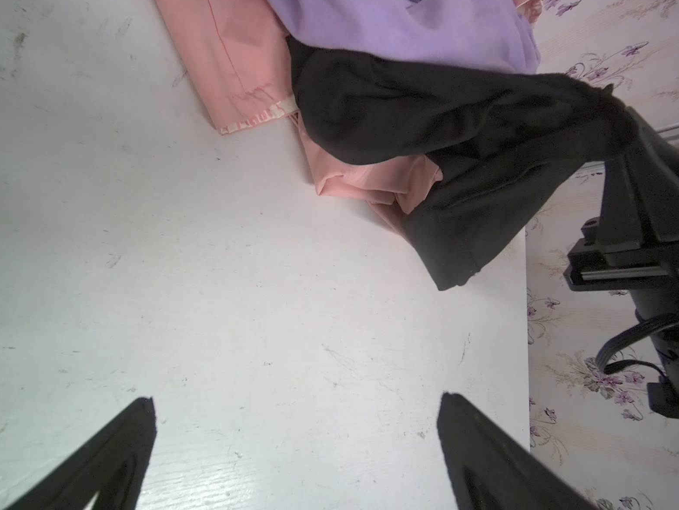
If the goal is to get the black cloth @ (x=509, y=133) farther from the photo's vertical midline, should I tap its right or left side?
left
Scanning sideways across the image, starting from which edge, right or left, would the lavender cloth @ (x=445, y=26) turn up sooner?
right
